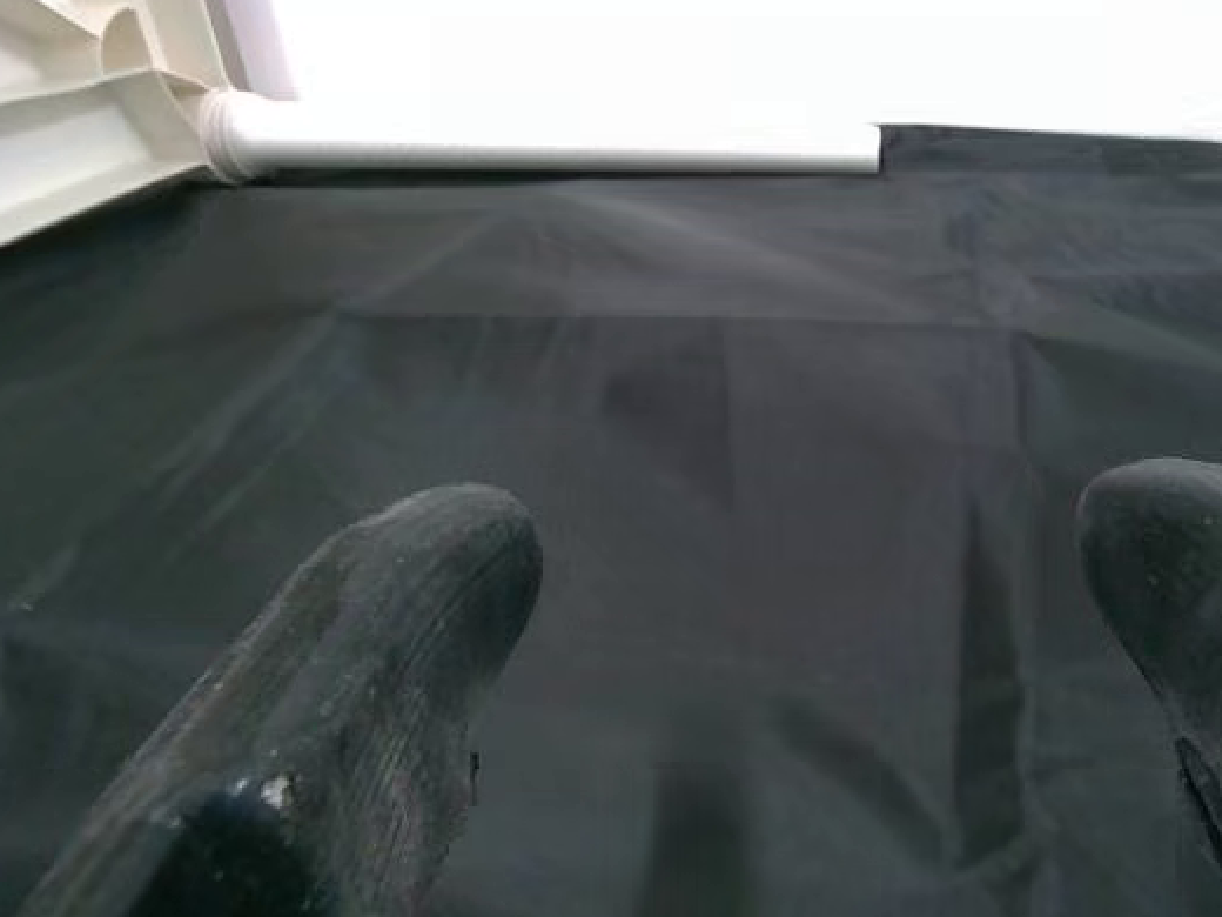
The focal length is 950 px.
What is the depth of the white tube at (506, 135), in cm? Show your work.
Actual span ≈ 37.3 cm
Edges: (203, 135), (880, 135)
Span in pixels = 880 - 203 = 677 px
Distance from the camera = focal length × actual span / span in pixels = 950 × 37.3 / 677 = 52.3 cm
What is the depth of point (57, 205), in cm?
43.0
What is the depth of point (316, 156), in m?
0.56
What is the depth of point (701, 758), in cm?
18.2
